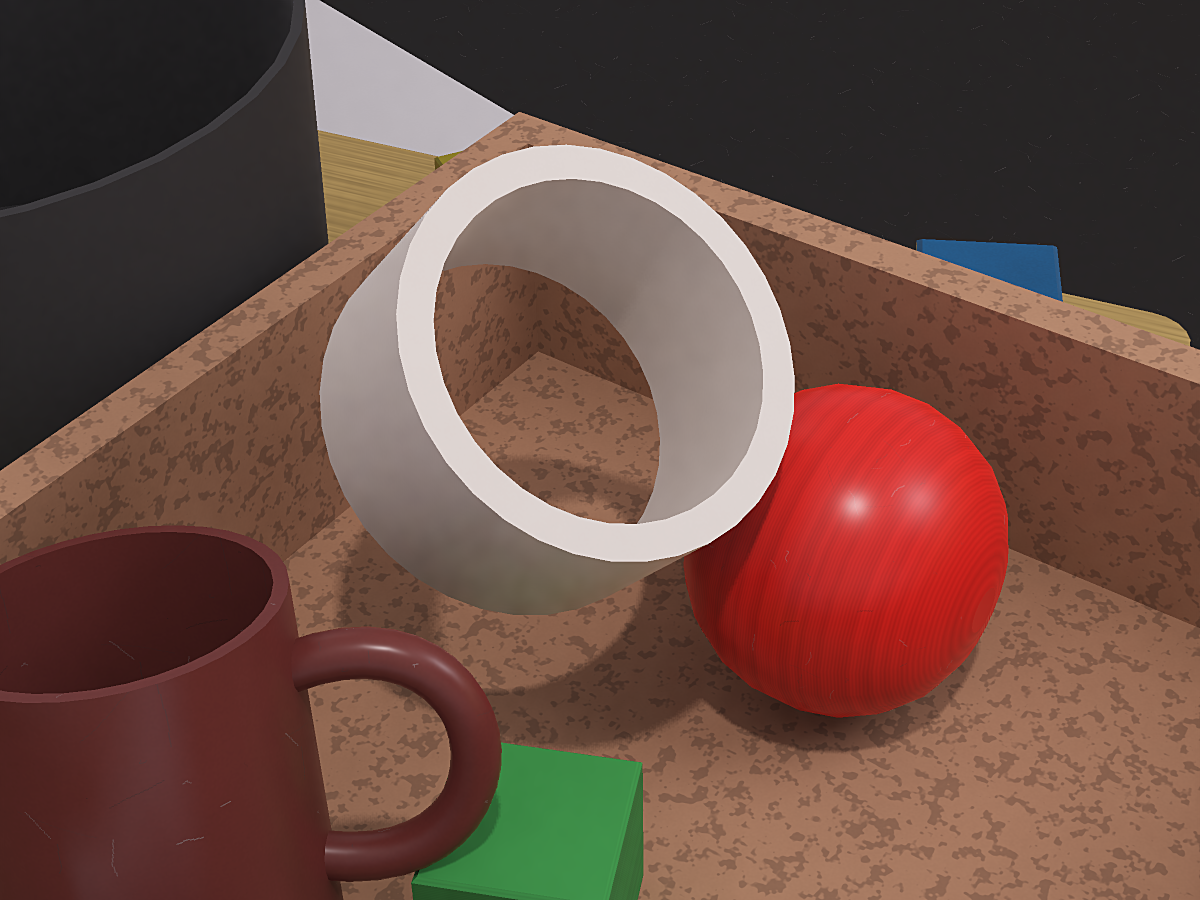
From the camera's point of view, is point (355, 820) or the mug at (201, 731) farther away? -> Point (355, 820)
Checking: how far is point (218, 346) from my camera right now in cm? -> ~47.2 centimeters
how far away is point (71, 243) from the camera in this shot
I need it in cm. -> ~45.8 centimeters
